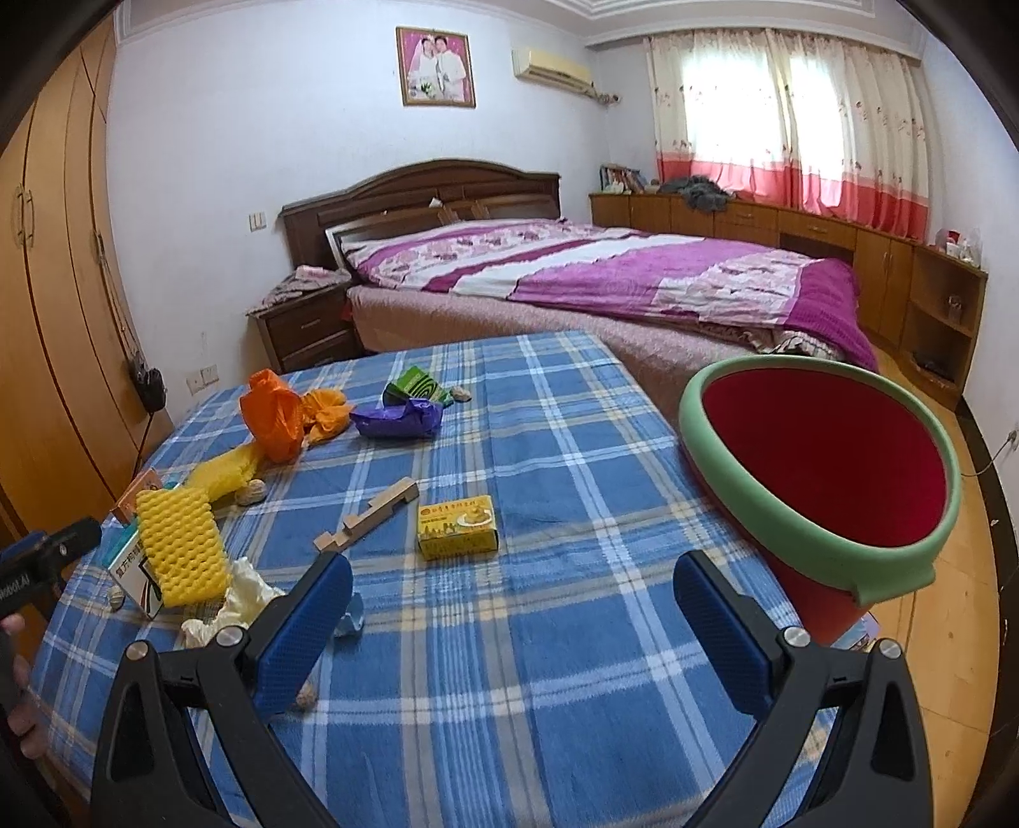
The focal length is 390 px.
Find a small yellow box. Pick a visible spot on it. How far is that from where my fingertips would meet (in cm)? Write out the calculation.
Where the fingertips would meet: at (514, 550), depth ≈ 12.9 cm
Small yellow box: at (456, 527), depth ≈ 19.8 cm
Ahead = object depth - fingertip depth = 19.8 - 12.9 = 6.9 cm
Right of the fingertips ≈ -2.9 cm
Down from the fingertips ≈ 0.7 cm
Total distance = √(ahead² + right² + down²) = √(6.9² + (-2.9)² + 0.7²) = 7.5 cm
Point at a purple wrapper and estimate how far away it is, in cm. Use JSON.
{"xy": [397, 421], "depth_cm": 29.4}
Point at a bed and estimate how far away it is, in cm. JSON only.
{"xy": [637, 281], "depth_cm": 79.6}
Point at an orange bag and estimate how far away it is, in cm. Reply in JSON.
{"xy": [276, 416], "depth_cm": 26.5}
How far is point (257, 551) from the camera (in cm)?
21.0
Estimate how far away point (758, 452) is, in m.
0.339
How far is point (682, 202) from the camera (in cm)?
244.0
